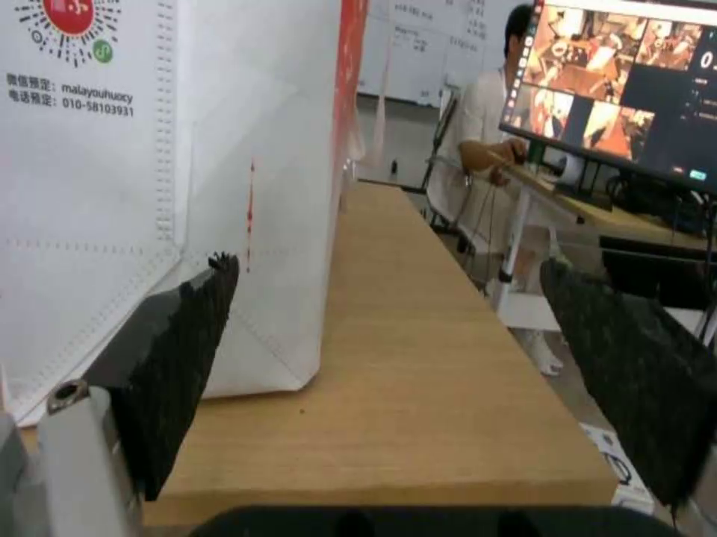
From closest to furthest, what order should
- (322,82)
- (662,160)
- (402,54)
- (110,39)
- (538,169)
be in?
1. (110,39)
2. (322,82)
3. (662,160)
4. (538,169)
5. (402,54)

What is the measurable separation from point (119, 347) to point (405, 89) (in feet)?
9.468

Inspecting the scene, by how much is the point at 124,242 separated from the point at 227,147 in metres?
0.078

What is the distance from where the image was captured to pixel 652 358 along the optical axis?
8.2 centimetres

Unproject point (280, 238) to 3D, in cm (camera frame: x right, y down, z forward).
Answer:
(-5.7, -1.6, 25.8)

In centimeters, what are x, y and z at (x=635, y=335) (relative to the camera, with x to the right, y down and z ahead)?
(6.6, 1.2, 8.7)

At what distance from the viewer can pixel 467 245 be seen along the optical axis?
82.71 inches

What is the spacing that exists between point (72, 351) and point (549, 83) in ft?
4.483

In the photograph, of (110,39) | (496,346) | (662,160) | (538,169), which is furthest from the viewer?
(538,169)

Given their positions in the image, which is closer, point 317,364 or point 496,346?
point 317,364

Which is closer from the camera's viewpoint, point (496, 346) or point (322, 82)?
point (322, 82)

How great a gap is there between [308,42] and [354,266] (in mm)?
307

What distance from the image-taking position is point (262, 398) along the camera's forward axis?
11.81 inches

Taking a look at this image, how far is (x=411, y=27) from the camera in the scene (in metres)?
2.629

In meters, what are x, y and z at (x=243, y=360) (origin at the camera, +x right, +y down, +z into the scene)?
(-0.090, 0.053, 0.277)

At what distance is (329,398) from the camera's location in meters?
0.316

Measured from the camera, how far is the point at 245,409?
28.9 centimetres

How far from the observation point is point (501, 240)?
1.878 metres

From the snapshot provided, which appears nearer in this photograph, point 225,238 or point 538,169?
point 225,238

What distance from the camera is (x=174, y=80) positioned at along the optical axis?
0.697 feet

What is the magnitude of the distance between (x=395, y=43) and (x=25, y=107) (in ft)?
9.007

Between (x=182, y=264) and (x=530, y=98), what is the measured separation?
4.260 ft

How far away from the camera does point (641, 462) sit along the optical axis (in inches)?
3.33
